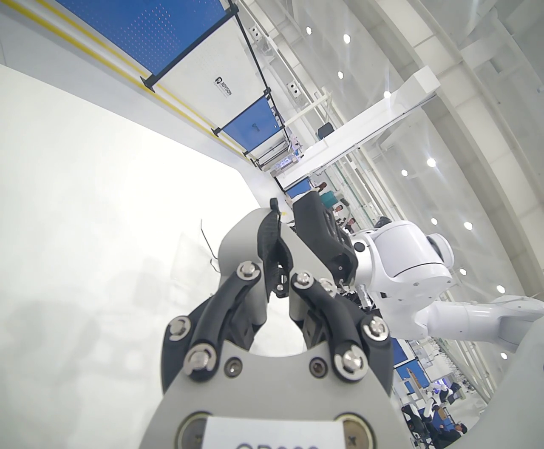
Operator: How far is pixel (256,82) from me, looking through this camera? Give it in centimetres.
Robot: 283 centimeters
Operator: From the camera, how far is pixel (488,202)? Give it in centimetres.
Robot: 371 centimeters
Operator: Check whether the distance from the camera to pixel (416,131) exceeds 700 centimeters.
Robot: no
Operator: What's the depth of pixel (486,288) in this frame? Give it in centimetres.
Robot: 452 centimeters
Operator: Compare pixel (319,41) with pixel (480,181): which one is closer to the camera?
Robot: pixel (480,181)
